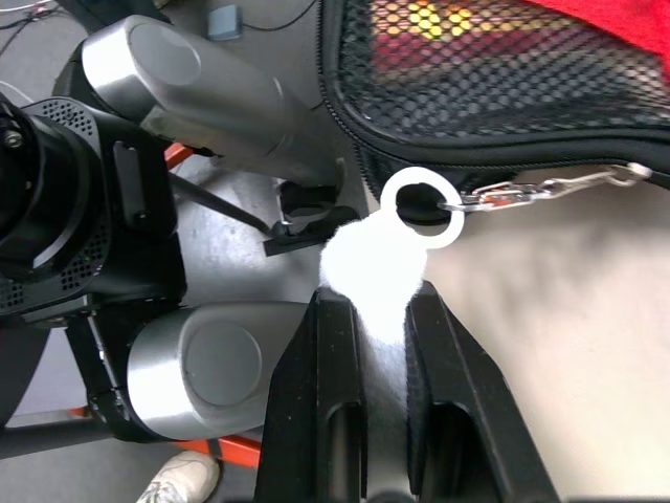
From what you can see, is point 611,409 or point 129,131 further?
point 129,131

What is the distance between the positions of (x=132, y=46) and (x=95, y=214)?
0.143 m

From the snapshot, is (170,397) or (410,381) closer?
(410,381)

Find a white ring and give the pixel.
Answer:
(418, 206)

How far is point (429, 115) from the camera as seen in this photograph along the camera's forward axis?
12.7 cm

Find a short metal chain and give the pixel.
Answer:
[544,189]

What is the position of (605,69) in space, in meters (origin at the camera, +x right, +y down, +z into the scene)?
(0.087, -0.059, 0.130)

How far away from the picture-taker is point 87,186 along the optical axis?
0.797 feet

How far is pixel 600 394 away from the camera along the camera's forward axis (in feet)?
0.518

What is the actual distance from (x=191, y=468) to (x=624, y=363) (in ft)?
3.077

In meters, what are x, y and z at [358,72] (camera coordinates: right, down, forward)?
(0.009, -0.059, 0.133)

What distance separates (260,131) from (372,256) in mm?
395

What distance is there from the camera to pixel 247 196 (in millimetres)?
1031

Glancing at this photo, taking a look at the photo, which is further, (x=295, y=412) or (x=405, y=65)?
(x=405, y=65)

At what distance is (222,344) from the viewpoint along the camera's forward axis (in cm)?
29.1

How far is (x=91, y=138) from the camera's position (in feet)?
0.829

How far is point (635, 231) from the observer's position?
162mm

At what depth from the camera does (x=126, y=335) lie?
0.281m

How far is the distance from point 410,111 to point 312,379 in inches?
3.67
